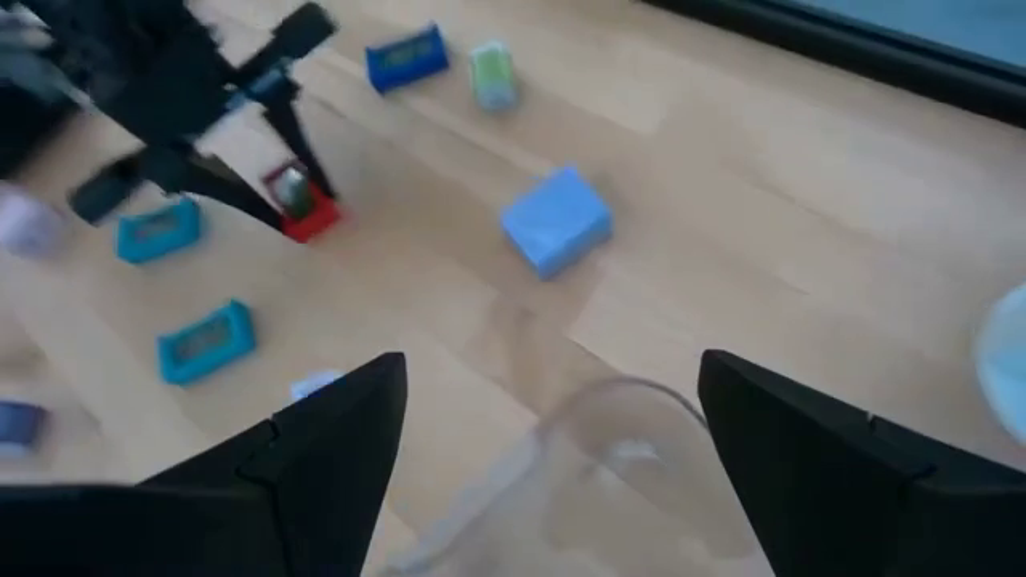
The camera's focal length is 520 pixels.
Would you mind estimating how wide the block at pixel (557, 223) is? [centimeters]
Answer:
Looks like 5.6 cm.
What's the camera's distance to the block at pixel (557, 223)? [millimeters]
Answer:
307 mm or so.
